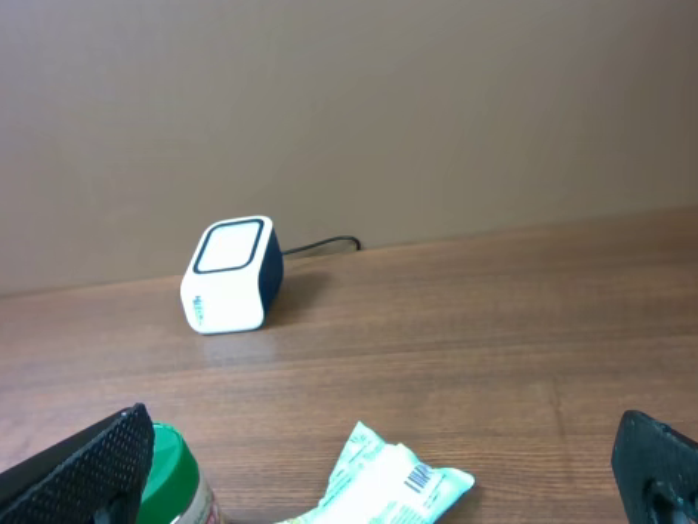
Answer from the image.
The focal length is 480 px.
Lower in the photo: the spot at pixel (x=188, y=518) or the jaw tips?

The spot at pixel (x=188, y=518).

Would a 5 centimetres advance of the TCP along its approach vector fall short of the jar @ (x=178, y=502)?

Yes.

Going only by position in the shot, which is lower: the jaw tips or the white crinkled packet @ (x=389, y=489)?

The white crinkled packet @ (x=389, y=489).

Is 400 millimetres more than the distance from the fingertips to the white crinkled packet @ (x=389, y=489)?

Yes.

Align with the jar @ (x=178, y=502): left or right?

left

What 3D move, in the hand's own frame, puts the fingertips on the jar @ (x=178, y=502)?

Left by 10.0 centimetres, down by 13.3 centimetres, forward by 8.8 centimetres.

